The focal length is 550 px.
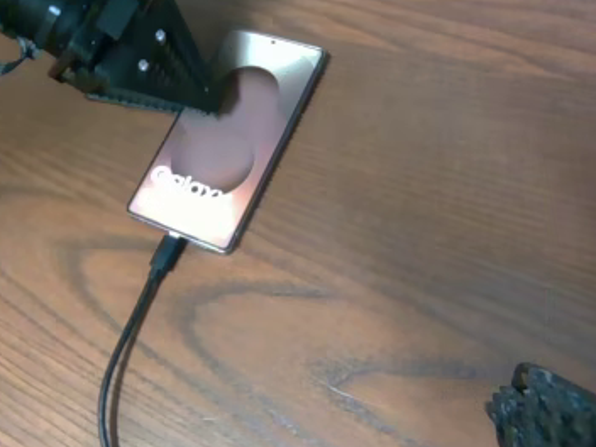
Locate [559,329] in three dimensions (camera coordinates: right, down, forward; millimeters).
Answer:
(130, 53, 298)

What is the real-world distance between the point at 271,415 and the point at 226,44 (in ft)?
0.86

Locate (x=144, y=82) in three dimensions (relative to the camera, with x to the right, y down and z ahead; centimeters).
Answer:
(-9.3, -8.6, 32.3)

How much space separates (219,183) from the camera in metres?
0.36

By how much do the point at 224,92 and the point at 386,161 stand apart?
0.12m

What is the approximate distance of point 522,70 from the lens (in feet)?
1.21

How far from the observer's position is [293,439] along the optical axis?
28.9 cm

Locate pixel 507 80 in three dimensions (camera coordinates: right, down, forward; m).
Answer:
(0.129, -0.090, 0.368)

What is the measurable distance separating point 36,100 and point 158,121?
0.12 metres

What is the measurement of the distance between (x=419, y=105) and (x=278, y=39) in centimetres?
11.2

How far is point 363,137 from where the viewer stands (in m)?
0.36

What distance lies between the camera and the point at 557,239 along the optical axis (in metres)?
0.32

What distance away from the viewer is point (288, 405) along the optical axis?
0.30m

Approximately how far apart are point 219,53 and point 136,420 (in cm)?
26.1

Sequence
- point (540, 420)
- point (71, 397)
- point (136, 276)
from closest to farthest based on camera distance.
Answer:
point (540, 420)
point (71, 397)
point (136, 276)

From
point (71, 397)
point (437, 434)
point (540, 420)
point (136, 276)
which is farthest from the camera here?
point (136, 276)

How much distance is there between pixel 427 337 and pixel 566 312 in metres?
0.07

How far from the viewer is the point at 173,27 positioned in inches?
12.75

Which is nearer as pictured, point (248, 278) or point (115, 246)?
point (248, 278)

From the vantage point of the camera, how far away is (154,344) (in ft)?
1.05

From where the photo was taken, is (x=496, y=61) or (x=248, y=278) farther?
(x=496, y=61)

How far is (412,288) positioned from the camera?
1.039ft
